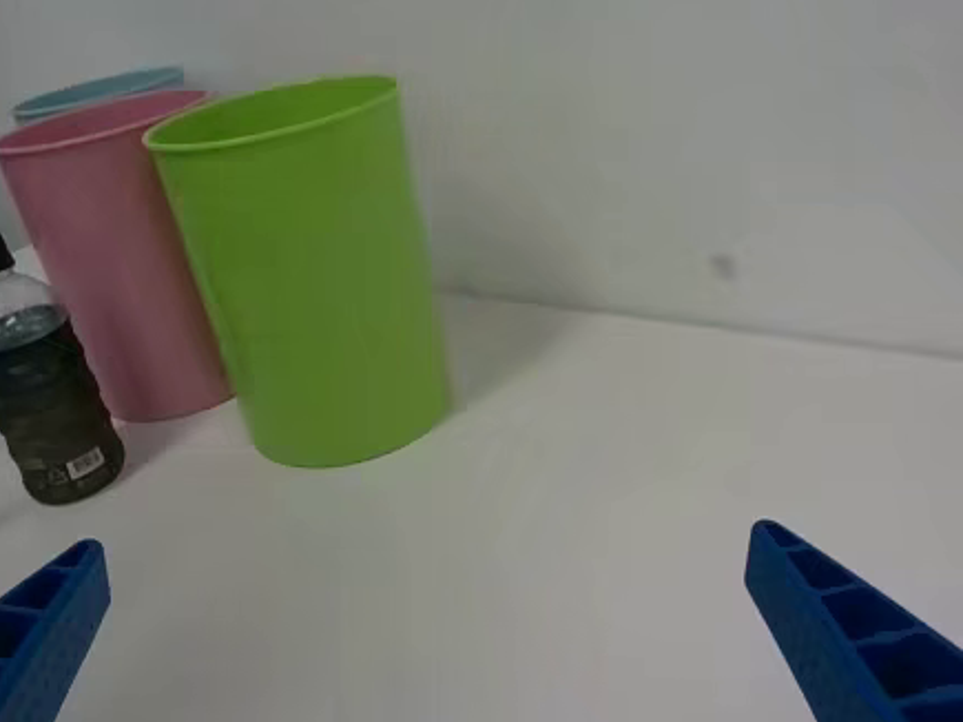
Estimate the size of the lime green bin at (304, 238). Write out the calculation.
True size ≈ 25.6 cm
Opposite edges: (266, 92), (349, 462)
Apparent size = √((349 − 266)² + (462 − 92)²) = 379 px
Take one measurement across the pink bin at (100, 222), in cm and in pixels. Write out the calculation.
True size ≈ 25.7 cm
Opposite edges: (97, 105), (154, 418)
Apparent size = √((154 − 97)² + (418 − 105)²) = 318 px
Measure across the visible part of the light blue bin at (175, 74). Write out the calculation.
True size ≈ 15.6 cm
Opposite edges: (11, 112), (181, 71)
Apparent size = √((181 − 11)² + (112 − 71)²) = 175 px
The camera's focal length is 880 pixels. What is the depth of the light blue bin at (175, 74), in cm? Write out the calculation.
Depth = focal length × true size ÷ apparent size = 880 × 15.6 ÷ 175 = 78.4 cm
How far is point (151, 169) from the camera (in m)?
0.575
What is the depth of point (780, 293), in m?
0.564
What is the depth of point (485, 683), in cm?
38.7
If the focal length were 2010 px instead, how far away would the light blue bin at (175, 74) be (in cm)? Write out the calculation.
Depth = focal length × true size ÷ apparent size = 2010 × 15.6 ÷ 175 = 179.2 cm
